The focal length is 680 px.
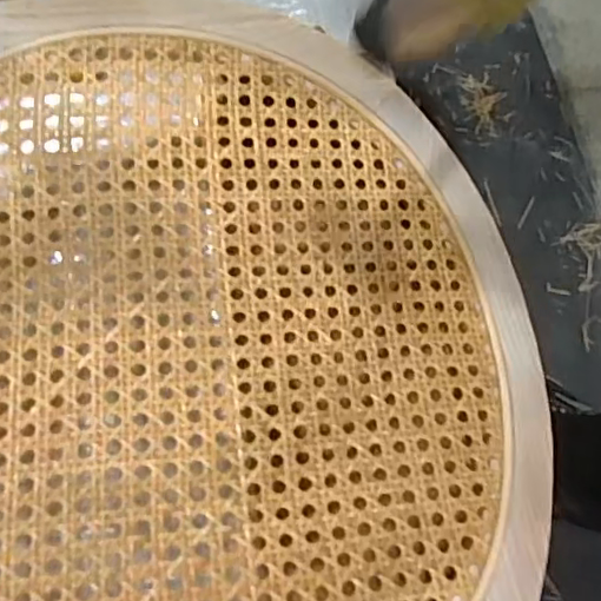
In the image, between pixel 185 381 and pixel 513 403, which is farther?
pixel 513 403

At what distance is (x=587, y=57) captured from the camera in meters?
1.37

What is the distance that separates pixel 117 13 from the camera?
390 mm

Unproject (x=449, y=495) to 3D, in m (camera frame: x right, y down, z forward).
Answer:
(0.082, 0.106, 0.386)

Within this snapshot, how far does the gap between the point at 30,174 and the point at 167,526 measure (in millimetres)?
204

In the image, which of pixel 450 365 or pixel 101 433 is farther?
pixel 450 365

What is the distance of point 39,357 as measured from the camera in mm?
364

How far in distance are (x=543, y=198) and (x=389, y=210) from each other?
0.98 metres

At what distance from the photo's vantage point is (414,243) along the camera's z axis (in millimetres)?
427

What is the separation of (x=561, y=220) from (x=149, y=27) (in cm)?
107.4

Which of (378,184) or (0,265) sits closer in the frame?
(0,265)

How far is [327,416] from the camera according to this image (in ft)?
1.26

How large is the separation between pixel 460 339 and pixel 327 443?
0.352 ft

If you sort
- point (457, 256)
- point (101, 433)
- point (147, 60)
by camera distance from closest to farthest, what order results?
point (101, 433), point (147, 60), point (457, 256)

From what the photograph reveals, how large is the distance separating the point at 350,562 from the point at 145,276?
0.19 meters

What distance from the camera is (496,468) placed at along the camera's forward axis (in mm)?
400

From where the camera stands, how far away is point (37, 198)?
1.241 feet

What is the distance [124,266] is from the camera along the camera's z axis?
38.1 centimetres

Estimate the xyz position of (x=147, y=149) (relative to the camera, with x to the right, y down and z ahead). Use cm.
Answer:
(-8.9, -8.9, 39.3)

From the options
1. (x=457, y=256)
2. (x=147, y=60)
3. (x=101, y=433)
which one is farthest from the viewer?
(x=457, y=256)

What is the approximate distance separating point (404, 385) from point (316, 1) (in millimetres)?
325

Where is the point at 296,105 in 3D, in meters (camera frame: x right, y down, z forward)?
(-0.002, -0.122, 0.415)

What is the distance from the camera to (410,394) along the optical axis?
0.40 m
